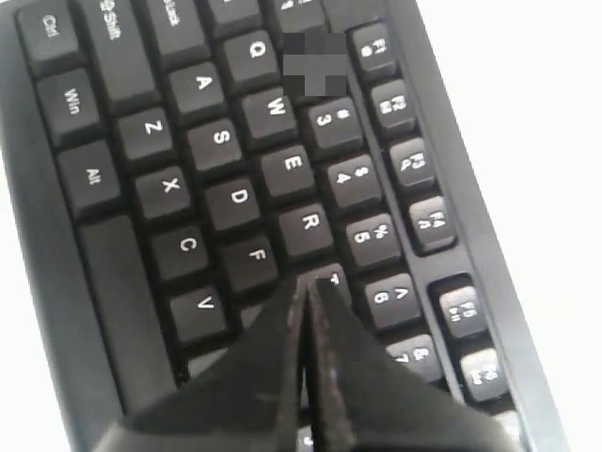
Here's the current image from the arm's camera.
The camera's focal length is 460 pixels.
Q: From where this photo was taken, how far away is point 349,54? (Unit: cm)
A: The depth is 14.7 centimeters.
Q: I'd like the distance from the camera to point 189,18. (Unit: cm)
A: Close to 14.5 centimeters.
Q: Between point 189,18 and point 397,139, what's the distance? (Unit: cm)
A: Roughly 7.5 centimeters.
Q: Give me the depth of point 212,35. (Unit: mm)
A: Approximately 147 millimeters.
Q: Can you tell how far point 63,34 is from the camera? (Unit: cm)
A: Its depth is about 14.5 centimeters.
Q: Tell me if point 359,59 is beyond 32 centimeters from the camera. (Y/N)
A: N
